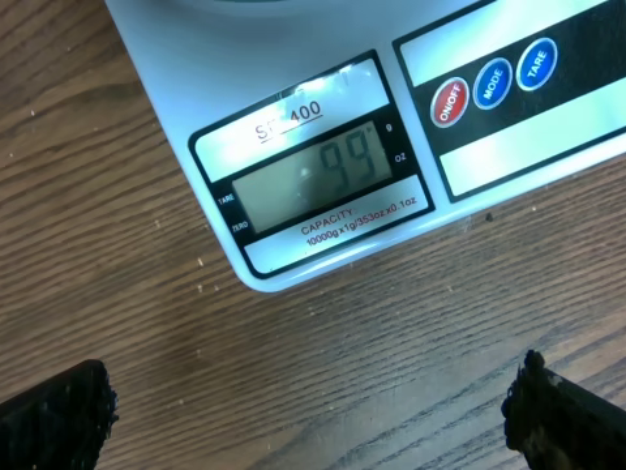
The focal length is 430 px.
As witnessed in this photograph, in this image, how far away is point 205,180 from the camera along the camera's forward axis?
0.477ft

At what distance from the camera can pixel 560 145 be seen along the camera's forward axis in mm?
137

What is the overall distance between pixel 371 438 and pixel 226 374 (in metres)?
0.066

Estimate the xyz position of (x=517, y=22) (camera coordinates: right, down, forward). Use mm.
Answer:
(63, -65, 128)

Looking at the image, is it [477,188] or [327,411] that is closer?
[477,188]

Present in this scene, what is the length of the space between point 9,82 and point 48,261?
2.83 inches

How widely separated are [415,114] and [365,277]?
0.064m

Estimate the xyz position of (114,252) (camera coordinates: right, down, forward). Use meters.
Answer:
(-0.081, 0.007, 0.173)

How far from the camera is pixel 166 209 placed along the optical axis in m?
0.168

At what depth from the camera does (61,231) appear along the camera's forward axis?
17.4 centimetres

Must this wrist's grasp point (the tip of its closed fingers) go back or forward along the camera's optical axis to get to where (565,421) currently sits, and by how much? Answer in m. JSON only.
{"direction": "back", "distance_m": 0.017}

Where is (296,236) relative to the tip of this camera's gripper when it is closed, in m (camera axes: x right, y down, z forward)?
(-0.006, -0.033, 0.054)

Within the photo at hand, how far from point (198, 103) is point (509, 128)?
0.334 feet

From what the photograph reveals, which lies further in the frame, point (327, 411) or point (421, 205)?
point (327, 411)

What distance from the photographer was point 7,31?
16.3cm

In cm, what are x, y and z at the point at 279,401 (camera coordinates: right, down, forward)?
(-1.4, 6.9, 17.6)

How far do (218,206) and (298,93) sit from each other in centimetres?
4.7

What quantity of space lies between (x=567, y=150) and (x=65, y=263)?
0.194m

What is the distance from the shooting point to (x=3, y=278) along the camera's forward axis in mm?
179

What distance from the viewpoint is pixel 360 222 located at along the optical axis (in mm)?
147

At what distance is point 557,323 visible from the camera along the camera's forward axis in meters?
0.161

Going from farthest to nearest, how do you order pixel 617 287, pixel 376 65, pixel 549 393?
pixel 617 287
pixel 376 65
pixel 549 393

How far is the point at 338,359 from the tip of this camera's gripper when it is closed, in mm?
79

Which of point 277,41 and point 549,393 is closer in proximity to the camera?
point 549,393

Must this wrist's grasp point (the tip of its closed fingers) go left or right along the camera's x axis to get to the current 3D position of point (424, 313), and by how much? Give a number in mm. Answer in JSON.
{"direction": "right", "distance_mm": 43}

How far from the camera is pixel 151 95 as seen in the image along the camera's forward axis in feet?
0.461

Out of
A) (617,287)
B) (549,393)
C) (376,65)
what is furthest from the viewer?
(617,287)
